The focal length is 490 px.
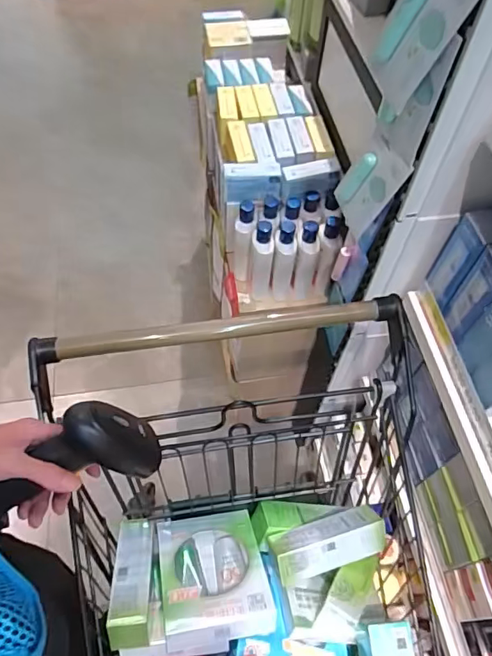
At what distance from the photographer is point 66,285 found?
72.18 inches

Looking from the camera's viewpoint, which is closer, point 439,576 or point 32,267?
point 439,576

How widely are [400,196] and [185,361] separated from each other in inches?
40.28

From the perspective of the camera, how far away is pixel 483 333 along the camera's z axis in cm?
64.4

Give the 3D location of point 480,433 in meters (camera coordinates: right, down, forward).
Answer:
(0.308, 0.139, 0.638)

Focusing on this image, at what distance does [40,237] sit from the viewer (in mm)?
2058

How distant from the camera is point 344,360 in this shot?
998 mm

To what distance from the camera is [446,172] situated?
628mm

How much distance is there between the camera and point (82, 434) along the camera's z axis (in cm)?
39.3

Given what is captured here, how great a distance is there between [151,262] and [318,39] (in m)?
1.115

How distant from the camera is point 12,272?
183.5cm

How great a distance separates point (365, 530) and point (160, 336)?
385mm

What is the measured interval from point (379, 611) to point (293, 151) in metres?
0.764

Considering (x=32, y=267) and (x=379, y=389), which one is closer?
(x=379, y=389)

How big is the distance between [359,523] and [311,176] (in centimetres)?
58.5

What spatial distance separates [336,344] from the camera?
0.920 m

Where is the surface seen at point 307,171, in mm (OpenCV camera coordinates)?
(109, -278, 881)

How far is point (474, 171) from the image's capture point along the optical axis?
62.4 centimetres

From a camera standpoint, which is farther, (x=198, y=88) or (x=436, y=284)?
(x=198, y=88)

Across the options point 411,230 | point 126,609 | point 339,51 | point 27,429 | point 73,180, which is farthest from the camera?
point 73,180

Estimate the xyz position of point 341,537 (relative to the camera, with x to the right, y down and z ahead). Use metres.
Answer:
(0.129, 0.282, 0.644)

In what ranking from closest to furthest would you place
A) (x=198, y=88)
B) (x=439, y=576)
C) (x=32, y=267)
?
(x=439, y=576) < (x=198, y=88) < (x=32, y=267)

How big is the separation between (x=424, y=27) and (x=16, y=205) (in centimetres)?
199.0
